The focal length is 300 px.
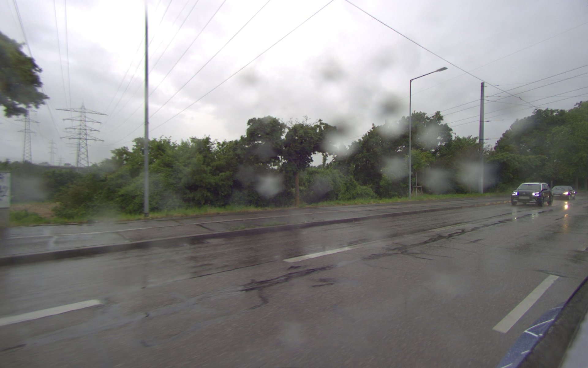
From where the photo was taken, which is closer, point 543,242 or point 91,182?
point 543,242

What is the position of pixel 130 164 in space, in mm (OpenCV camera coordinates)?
(-7760, -747, 14830)

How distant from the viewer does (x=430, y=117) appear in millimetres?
33006

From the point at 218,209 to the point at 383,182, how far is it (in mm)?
18657

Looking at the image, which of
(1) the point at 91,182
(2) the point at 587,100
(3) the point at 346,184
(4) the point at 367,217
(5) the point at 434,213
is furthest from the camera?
(2) the point at 587,100

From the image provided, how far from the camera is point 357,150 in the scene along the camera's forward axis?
29.5 meters

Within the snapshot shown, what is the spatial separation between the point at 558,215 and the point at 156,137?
70.4 feet

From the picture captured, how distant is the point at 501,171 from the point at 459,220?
30.2 meters

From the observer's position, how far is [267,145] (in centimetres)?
1465

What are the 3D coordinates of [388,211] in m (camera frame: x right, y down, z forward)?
(4.61, 1.39, 14.25)

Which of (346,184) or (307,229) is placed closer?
(307,229)

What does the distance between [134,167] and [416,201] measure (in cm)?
1712

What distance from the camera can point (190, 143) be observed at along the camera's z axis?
1685cm

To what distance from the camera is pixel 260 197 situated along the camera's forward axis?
51.2 feet

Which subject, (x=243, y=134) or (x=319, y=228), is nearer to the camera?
(x=319, y=228)

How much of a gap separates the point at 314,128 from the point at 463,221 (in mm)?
7123

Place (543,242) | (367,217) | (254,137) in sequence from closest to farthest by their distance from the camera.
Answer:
(543,242), (367,217), (254,137)

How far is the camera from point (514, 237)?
27.5 ft

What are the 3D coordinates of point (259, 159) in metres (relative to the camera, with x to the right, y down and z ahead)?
(-1.43, -0.93, 14.16)

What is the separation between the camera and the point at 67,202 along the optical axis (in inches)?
607

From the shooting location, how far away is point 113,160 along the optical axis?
52.9ft

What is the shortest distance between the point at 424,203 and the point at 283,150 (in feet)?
33.1

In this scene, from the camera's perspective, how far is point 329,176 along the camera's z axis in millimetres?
20492
